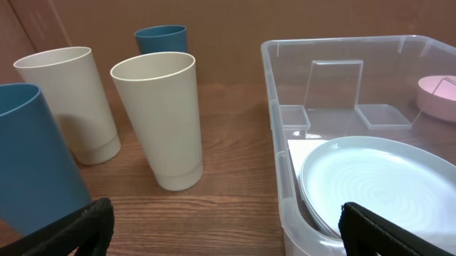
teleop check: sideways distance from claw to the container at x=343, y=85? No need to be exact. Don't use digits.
Right: twenty-one centimetres.
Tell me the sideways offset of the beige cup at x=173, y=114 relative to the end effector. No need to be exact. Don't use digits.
Left: six centimetres.
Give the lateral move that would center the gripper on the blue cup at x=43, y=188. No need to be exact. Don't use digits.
Left: eighteen centimetres.
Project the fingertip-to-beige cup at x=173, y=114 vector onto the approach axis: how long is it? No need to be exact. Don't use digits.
Fifteen centimetres.
